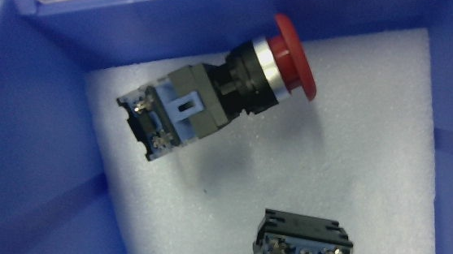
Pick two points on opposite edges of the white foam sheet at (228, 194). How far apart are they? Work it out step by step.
Real span ≈ 16.9 cm
Endpoints: (113, 200), (434, 185)
Apparent span = √((434 − 113)² + (200 − 185)²) = 321 px
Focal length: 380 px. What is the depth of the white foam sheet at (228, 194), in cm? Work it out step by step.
Depth = focal length × real span / apparent span = 380 × 16.9 / 321 = 20.0 cm
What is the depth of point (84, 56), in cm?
17.5
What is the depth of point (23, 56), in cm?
14.3
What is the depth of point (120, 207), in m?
0.20
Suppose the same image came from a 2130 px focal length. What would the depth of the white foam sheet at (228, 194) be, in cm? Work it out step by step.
Depth = focal length × real span / apparent span = 2130 × 16.9 / 321 = 112.1 cm
